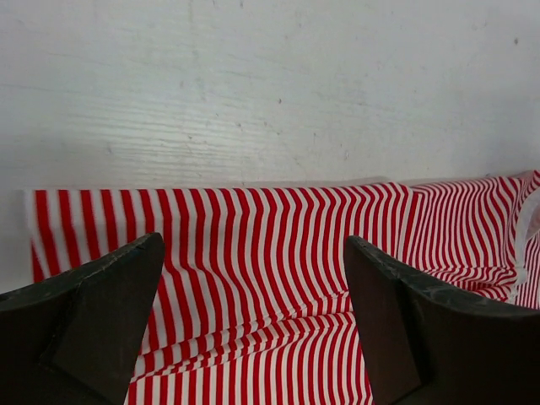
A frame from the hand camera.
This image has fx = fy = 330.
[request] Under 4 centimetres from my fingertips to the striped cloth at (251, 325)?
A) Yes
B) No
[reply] B
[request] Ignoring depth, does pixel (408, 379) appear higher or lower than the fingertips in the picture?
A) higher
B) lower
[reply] B
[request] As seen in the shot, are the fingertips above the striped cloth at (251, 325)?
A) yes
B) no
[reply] A
